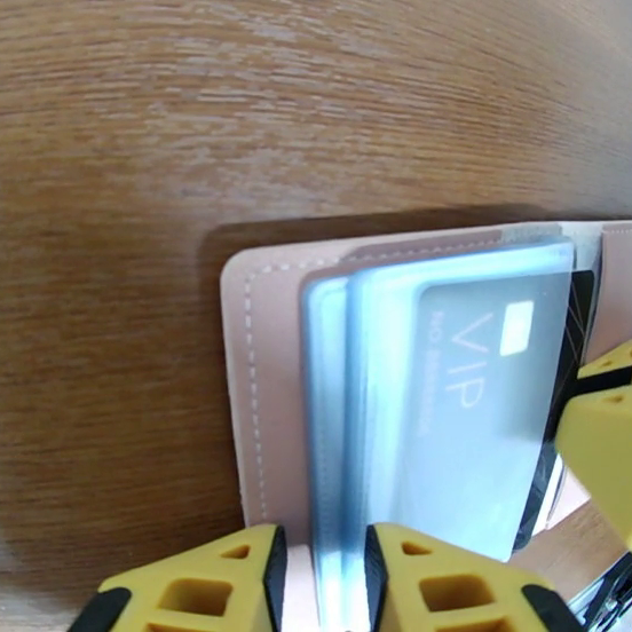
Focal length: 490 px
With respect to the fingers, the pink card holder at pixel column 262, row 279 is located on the left.
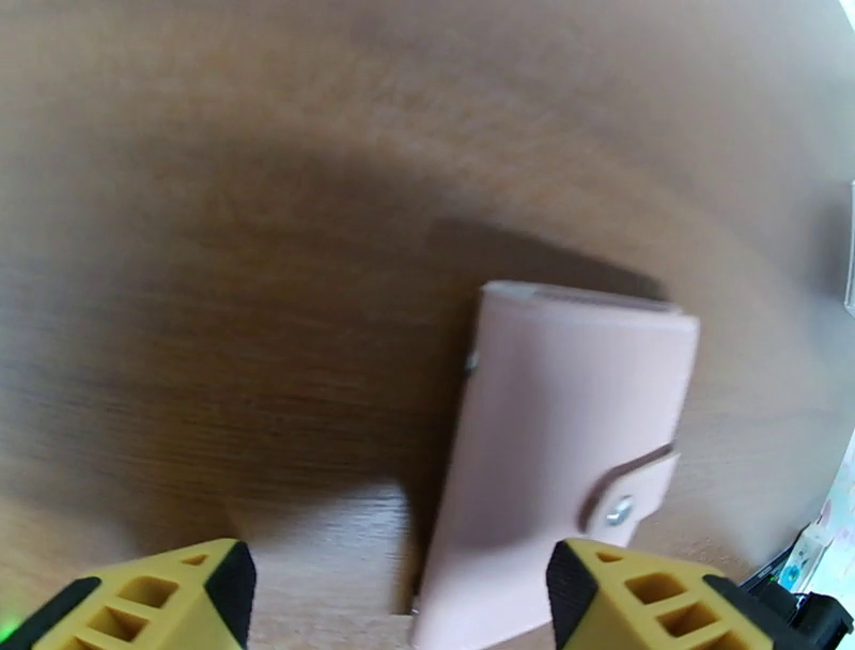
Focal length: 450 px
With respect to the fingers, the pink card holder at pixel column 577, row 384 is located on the right.
